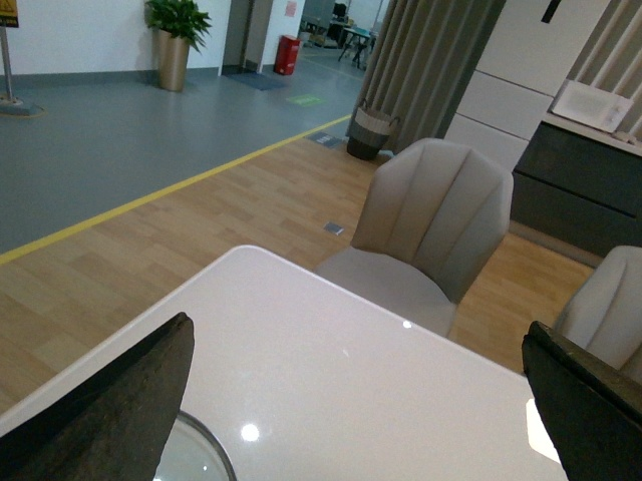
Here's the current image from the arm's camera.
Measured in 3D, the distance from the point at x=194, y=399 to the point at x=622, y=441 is 50 cm.
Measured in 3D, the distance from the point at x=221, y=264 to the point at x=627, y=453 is 70 cm.
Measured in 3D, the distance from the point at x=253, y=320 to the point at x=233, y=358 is 8 cm.
